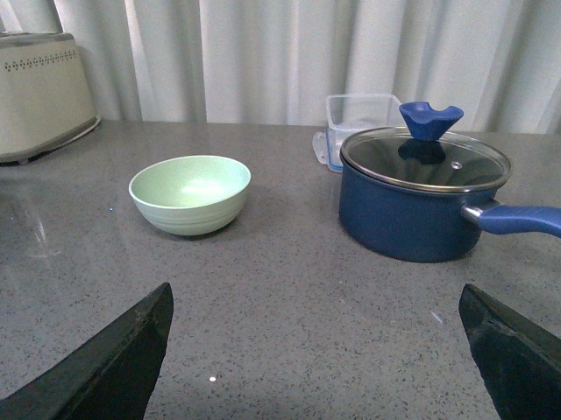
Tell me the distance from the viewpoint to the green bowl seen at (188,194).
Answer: 45.1 centimetres
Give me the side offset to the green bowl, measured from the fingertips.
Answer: Left: 12.9 centimetres
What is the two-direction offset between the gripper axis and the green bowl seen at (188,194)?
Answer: Left: 12.9 centimetres / down: 13.4 centimetres
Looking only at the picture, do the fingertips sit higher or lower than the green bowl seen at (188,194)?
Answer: Lower
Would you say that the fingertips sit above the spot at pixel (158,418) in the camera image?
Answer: Yes
